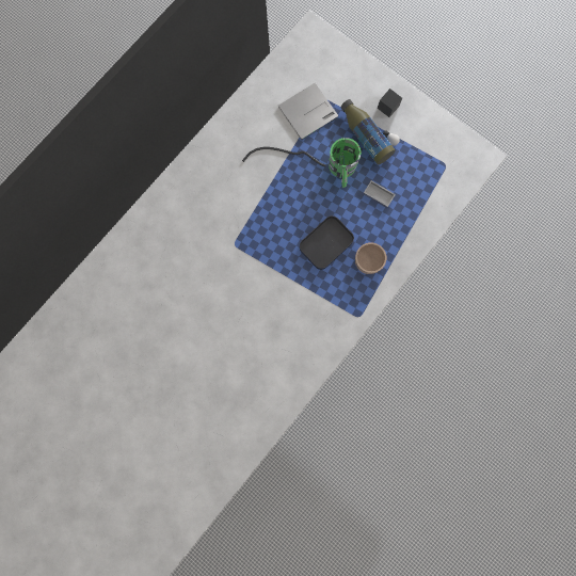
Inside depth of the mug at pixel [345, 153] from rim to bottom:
7 cm
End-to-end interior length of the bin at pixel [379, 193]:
6 cm
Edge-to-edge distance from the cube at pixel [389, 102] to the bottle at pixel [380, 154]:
4 cm
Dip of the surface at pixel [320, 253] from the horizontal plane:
0°
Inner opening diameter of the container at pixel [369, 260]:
6 cm
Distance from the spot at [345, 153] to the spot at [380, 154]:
9 cm
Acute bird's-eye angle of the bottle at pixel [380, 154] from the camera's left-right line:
56°
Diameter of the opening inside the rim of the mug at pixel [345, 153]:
6 cm
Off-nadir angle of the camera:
8°
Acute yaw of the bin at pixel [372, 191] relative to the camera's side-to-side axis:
32°
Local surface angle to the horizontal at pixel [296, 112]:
0°
